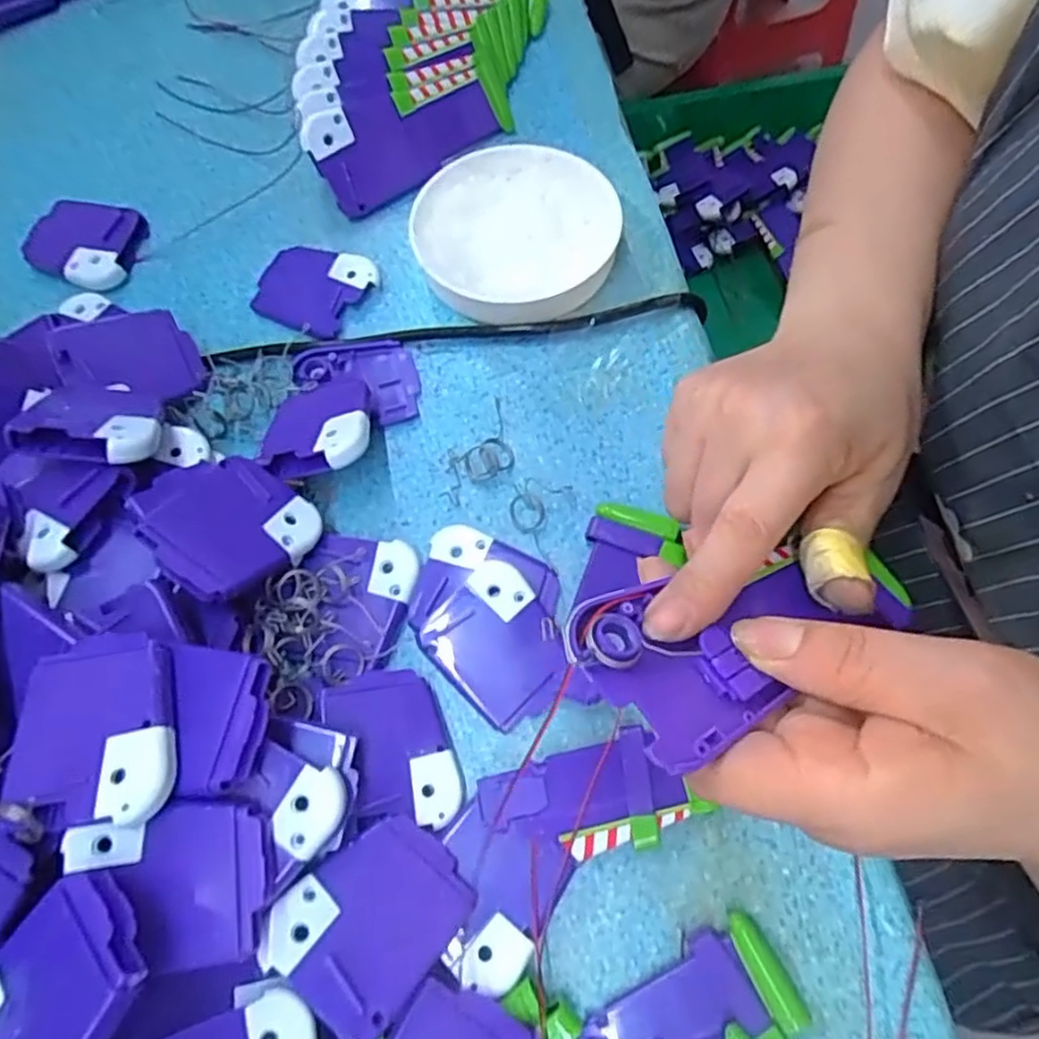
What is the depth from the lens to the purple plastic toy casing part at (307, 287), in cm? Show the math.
Opposite edges: (268, 265), (361, 302)
Physical size parallel to the image plane ≈ 5.5 cm
Size in the image = √((361 - 268)² + (302 - 265)²) = 100 px
Focal length ≈ 680 px
Distance = focal length · physical size / size in the image = 680 · 5.5 / 100 = 37.4 cm
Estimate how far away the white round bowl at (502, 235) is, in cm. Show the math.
Opposite edges: (408, 231), (623, 231)
Physical size parallel to the image plane ≈ 11.4 cm
Size in the image = 623 - 408 = 215 px
Distance = focal length · physical size / size in the image = 680 · 11.4 / 215 = 36.1 cm
